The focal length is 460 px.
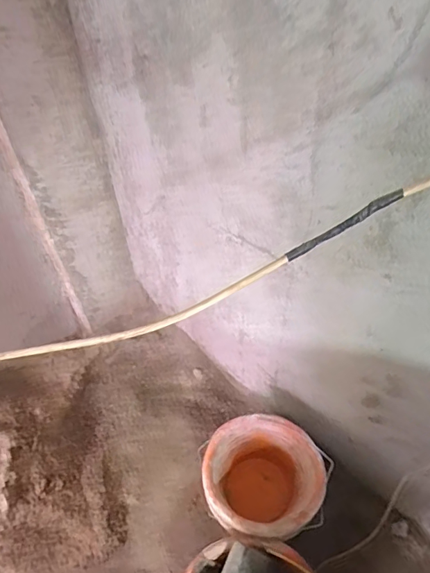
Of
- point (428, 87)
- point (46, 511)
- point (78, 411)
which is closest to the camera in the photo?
point (428, 87)

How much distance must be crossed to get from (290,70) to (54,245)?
0.77m

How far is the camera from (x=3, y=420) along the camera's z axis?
119.7cm

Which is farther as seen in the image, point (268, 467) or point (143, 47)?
point (268, 467)

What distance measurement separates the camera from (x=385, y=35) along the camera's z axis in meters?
0.48

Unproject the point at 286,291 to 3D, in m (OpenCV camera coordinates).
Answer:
(0.141, 0.010, 0.904)

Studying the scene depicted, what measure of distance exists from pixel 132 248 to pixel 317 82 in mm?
836

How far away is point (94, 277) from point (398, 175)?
34.79 inches

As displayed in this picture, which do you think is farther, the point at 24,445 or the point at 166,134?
the point at 24,445

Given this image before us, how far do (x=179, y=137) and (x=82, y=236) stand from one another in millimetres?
436

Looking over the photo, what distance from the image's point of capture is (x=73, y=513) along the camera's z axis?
1164 millimetres

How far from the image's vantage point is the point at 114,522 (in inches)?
46.17

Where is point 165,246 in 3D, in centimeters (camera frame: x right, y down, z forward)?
(-12.8, -10.3, 118.0)

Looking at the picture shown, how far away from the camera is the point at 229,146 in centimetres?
76.8

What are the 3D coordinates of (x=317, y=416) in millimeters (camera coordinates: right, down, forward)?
(257, 327, 1145)

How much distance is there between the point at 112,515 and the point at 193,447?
276 millimetres

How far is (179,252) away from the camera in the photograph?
1149mm

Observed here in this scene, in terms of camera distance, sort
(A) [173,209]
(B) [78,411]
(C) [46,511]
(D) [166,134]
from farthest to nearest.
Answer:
(B) [78,411] > (C) [46,511] > (A) [173,209] > (D) [166,134]

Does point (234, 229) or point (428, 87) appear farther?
point (234, 229)

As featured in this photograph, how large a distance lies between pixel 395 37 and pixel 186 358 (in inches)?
43.06

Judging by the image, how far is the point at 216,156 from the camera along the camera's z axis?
2.679 feet

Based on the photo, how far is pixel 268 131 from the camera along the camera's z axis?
0.69 m

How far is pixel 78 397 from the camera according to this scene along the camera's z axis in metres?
1.34
